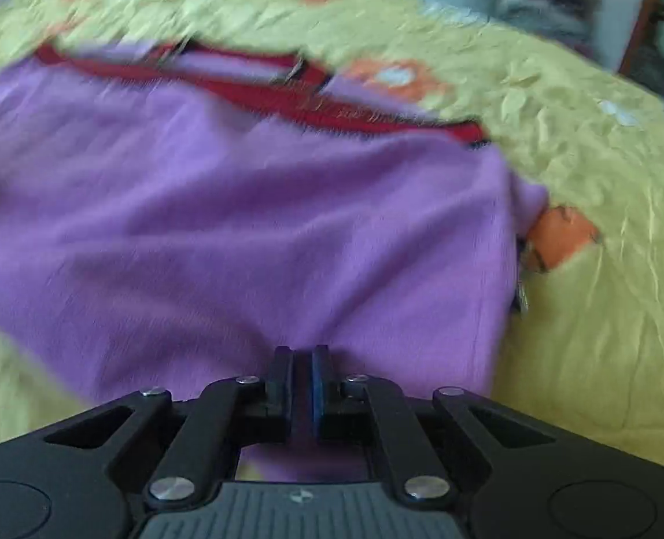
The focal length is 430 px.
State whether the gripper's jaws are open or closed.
nearly closed
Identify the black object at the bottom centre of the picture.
a robot gripper
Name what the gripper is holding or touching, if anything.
purple fabric garment
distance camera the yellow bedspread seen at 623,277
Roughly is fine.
22 cm
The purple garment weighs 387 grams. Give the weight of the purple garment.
387 grams
